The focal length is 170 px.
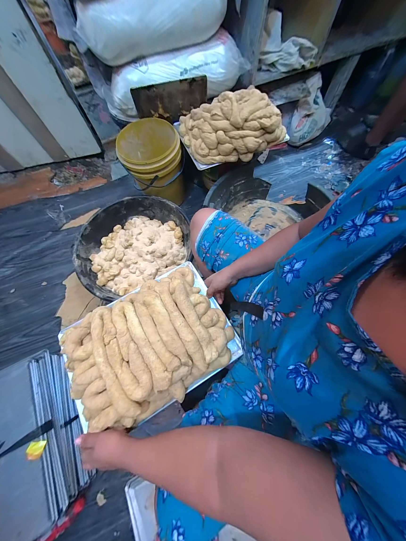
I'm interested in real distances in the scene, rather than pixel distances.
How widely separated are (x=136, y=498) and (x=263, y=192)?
1331 mm

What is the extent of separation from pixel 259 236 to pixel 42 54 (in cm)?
131.1

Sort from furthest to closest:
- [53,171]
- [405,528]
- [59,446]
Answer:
[53,171] > [59,446] > [405,528]

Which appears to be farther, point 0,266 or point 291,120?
point 291,120

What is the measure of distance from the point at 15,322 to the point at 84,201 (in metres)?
0.762

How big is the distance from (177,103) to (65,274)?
3.365ft

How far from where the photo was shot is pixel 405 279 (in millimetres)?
154

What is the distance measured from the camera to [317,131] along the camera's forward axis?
1.135 metres

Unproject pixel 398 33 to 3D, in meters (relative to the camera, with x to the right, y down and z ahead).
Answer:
(0.967, -1.177, 0.848)

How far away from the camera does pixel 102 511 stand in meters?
0.583

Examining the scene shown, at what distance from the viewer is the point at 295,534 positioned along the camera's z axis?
16.9cm

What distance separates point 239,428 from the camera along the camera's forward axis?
285 mm

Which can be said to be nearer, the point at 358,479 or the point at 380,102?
the point at 358,479

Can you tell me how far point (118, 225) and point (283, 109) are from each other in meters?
1.102

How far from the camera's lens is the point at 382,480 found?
132mm

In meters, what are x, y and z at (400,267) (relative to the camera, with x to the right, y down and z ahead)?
(0.185, -0.003, 0.160)

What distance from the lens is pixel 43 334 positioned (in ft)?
2.614

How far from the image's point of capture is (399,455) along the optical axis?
0.129m

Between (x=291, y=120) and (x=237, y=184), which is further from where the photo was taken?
(x=291, y=120)

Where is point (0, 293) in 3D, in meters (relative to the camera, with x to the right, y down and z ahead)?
(-1.022, 0.116, 0.862)

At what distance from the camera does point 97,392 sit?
39.7cm

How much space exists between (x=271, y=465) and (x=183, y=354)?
236mm

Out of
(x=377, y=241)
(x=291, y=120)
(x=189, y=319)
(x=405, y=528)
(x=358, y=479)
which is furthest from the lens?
(x=291, y=120)
